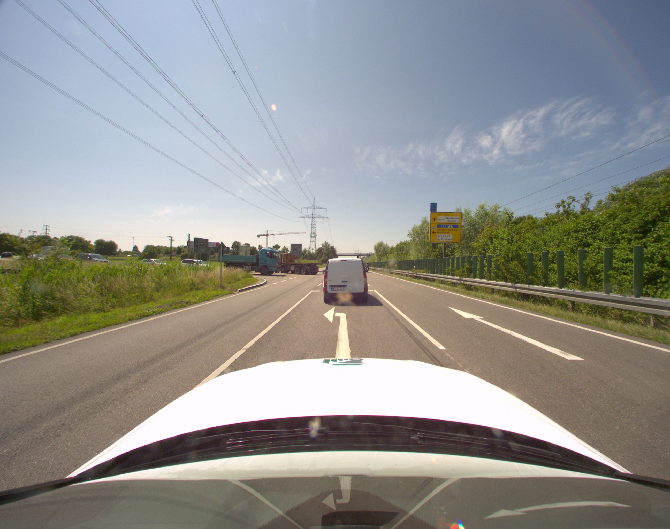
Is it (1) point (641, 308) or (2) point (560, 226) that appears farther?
(2) point (560, 226)

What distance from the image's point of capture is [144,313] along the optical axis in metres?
7.61

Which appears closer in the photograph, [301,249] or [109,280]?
[109,280]

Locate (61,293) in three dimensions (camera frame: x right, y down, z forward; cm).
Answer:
(-880, 93, 794)

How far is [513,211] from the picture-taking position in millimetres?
19145

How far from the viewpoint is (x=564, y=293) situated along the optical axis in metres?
7.59

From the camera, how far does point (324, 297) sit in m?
11.6

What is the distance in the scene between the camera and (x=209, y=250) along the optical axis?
92.7 feet

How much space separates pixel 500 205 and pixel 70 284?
2688 cm

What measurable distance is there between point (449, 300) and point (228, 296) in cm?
1014

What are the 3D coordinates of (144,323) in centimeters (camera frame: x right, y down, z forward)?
(-514, 158, 662)

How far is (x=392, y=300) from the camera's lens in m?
10.2

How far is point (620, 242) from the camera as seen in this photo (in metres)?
8.78

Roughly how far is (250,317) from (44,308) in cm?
600

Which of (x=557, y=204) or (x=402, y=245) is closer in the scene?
(x=557, y=204)

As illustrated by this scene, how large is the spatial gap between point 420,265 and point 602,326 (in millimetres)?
16795

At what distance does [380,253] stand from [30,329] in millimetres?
60359

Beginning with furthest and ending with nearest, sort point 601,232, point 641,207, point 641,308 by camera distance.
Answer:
point 601,232
point 641,207
point 641,308

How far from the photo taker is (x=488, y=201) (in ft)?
65.0

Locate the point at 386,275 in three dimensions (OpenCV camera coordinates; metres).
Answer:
(5.78, 1.57, 31.14)

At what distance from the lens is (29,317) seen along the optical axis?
6.71 m

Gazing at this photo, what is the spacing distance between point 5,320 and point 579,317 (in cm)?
1465

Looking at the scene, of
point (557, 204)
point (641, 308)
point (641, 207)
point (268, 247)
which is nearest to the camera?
point (641, 308)
